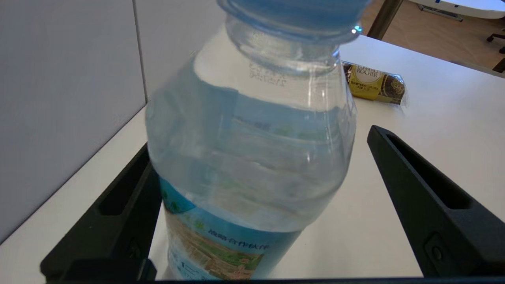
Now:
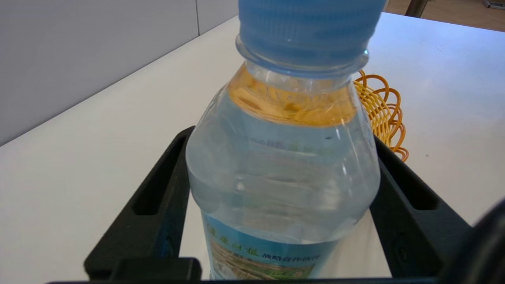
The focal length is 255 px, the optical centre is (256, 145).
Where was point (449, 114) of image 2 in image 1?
out of view
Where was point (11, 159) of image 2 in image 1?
out of view
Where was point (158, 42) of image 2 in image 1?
[53, 151]
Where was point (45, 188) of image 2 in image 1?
out of view
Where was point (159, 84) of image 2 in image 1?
hidden
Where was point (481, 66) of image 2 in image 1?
out of view
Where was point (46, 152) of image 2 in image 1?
out of view
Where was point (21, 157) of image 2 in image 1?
out of view
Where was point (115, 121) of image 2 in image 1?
out of view
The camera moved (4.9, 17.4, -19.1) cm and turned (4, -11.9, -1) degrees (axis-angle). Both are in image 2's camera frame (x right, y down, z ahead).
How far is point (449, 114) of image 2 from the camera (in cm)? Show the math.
Same point in image 1: out of view, so can't triangulate
Depth by eye ≈ 32.4 cm
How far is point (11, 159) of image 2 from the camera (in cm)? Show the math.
Same point in image 1: out of view, so can't triangulate
Depth by eye ≈ 24.5 cm
